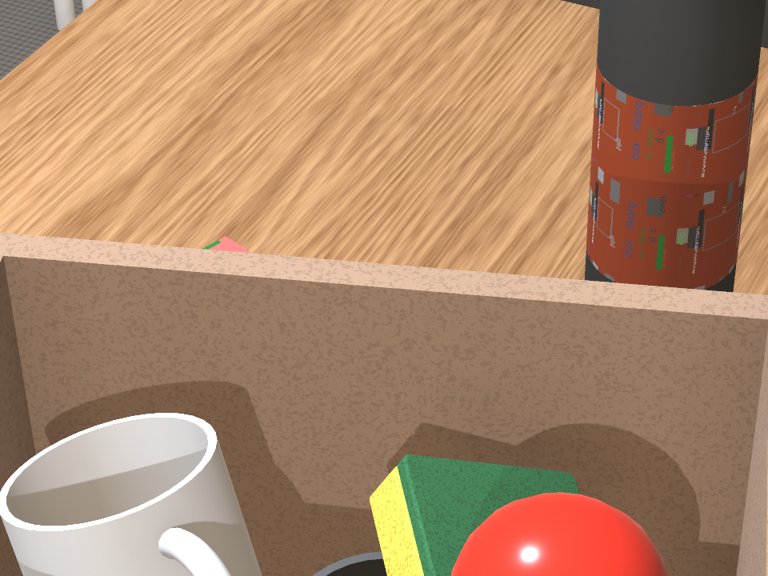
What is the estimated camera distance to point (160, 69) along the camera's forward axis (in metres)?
1.254

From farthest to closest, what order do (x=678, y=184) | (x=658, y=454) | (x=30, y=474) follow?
(x=678, y=184) > (x=658, y=454) > (x=30, y=474)

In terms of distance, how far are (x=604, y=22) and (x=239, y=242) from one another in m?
0.265

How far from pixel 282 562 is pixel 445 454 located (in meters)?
0.093

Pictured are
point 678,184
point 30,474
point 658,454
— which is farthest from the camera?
point 678,184

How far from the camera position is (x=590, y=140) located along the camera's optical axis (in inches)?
46.63

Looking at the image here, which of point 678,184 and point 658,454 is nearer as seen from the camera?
point 658,454

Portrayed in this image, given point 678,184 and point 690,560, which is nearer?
point 690,560

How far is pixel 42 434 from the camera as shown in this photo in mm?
789

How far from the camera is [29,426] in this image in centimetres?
78.5

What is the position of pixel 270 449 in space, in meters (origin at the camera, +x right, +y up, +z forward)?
(-0.043, -0.061, 0.775)

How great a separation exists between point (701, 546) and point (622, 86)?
25.9 centimetres

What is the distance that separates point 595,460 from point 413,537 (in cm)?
9.7

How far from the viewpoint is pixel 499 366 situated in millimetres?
733

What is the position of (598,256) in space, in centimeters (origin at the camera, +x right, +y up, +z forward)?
(10.7, 1.6, 101.7)

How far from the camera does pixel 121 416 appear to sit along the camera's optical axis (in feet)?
2.549

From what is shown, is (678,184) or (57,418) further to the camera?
(678,184)

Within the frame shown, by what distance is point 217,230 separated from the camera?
112.1 centimetres

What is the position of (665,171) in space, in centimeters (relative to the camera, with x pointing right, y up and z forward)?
(13.2, 5.5, 96.1)

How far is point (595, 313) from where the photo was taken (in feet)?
2.333

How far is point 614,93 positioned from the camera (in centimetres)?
95.3

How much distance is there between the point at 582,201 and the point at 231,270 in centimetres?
44.3

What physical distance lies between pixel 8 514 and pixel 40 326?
10.8cm
